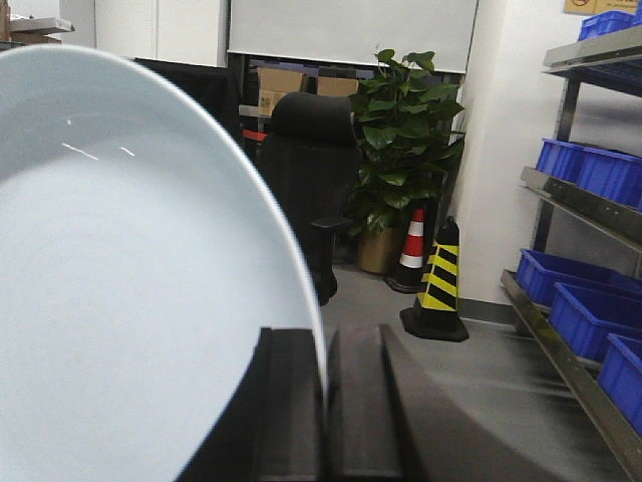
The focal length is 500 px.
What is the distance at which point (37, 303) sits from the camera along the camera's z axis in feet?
0.543

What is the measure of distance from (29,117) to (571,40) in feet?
8.706

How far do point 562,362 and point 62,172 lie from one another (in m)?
1.912

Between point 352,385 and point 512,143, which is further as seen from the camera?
point 512,143

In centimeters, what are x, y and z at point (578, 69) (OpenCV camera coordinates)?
(108.6, -65.1, 212.4)

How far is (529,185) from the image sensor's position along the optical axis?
2292 mm

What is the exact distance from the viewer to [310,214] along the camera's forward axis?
200.7 centimetres

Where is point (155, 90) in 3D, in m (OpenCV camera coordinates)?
(-0.046, -0.037, 0.138)

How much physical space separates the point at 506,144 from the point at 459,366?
1.105 metres

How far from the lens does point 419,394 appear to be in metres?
0.085

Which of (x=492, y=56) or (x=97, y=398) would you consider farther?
(x=492, y=56)

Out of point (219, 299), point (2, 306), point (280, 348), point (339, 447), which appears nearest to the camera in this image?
point (339, 447)

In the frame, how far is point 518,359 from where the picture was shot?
7.686 ft

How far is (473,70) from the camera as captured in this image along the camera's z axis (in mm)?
2899

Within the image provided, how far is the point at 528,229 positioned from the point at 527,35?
937mm

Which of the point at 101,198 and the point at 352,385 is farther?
the point at 101,198

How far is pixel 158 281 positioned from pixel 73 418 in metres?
0.052

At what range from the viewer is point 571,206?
1.850 metres

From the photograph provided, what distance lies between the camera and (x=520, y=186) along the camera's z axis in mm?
2497

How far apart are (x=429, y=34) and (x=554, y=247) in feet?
5.053

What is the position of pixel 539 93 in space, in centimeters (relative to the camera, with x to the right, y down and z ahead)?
(104.4, -62.2, 240.6)

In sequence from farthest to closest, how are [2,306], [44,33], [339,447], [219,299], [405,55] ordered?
[405,55], [44,33], [2,306], [219,299], [339,447]

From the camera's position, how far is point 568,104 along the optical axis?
2312mm
